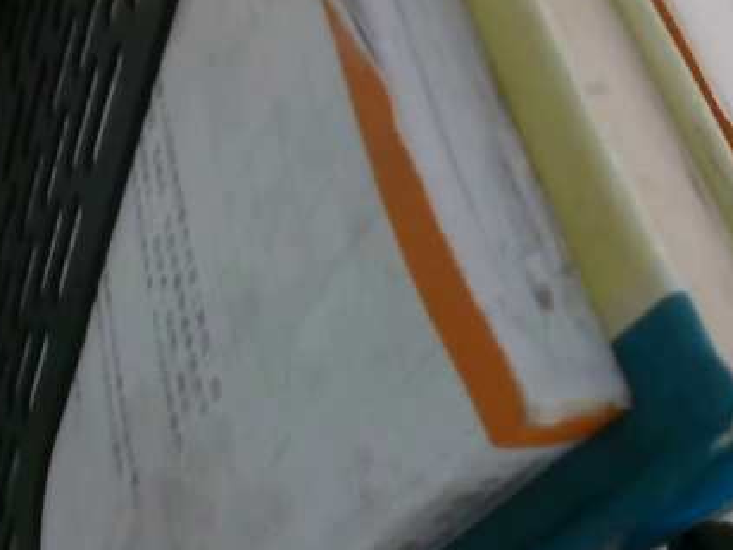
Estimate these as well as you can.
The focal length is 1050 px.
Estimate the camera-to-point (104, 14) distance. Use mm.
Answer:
approx. 247 millimeters
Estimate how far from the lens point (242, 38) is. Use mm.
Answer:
approx. 189 millimeters
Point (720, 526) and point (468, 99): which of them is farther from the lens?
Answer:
point (468, 99)
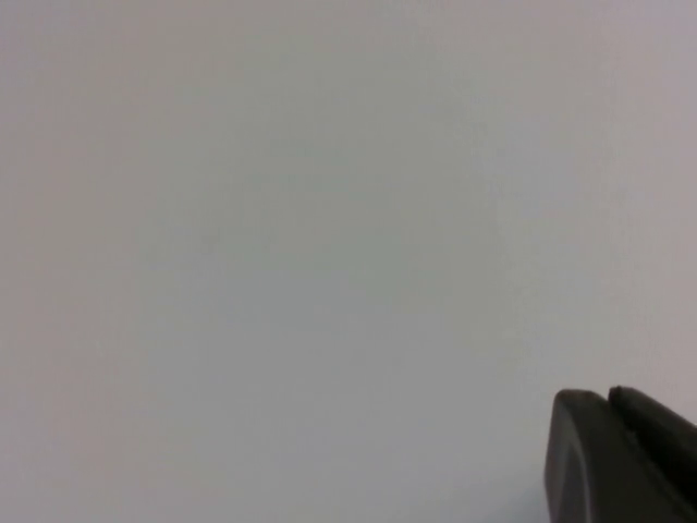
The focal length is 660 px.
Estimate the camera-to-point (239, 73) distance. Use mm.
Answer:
approx. 366 millimeters
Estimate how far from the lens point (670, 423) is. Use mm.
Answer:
approx. 99 millimeters
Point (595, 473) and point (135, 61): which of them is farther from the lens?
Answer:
point (135, 61)
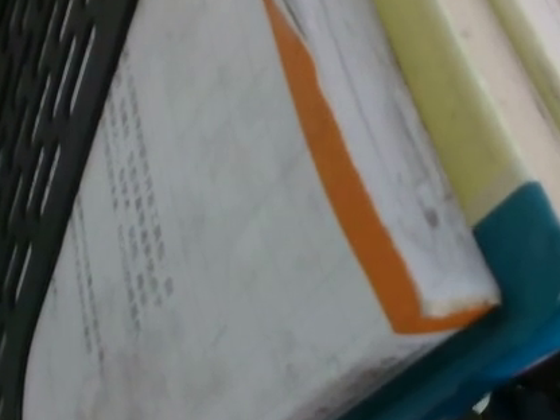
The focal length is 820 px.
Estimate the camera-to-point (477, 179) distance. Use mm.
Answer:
approx. 132 millimeters
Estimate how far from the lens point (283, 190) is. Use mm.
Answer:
approx. 154 millimeters
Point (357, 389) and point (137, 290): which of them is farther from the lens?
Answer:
point (137, 290)
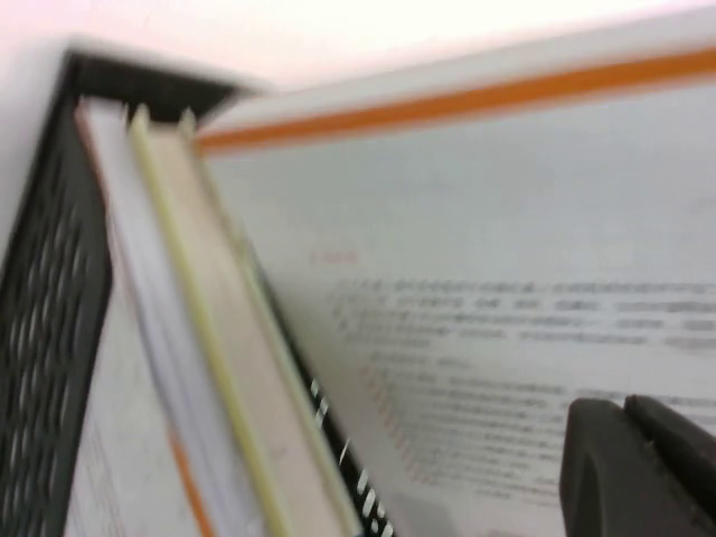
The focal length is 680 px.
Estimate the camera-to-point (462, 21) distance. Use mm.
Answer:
approx. 431 millimeters
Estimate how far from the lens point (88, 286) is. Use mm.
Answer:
approx. 257 millimeters
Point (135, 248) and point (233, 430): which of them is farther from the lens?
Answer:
point (135, 248)
